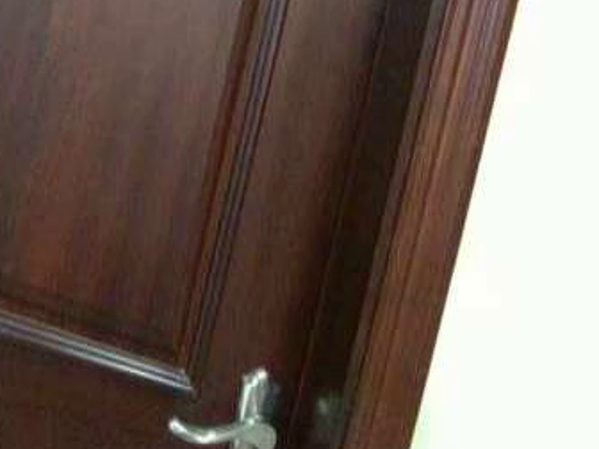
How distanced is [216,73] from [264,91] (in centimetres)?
5.3

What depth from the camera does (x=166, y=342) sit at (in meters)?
0.587

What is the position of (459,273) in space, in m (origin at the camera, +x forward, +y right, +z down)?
(0.609, 0.155, 0.038)

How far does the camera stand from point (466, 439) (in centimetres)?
61.3

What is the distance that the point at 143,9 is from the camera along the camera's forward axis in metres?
0.577

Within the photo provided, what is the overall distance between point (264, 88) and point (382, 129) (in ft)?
0.412

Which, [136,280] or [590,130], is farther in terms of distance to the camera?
[590,130]

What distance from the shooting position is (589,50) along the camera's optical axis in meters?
0.661

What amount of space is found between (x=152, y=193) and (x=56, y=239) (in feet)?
0.336

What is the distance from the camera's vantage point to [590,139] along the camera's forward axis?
66.4 centimetres

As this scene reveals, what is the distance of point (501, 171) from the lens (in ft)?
2.051

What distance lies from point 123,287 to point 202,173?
120 millimetres

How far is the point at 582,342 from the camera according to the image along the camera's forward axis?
665mm

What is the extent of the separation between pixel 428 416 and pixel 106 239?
1.153 ft

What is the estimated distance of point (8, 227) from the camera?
1.726 feet

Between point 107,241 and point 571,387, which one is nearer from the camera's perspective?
point 107,241

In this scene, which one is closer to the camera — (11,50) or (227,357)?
(11,50)

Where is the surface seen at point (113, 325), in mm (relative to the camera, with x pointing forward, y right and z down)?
(565, -190, 76)

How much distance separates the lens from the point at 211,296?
1.983 ft

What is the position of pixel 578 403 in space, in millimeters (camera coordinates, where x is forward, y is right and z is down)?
(665, 296, 147)

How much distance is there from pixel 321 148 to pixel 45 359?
0.335 metres
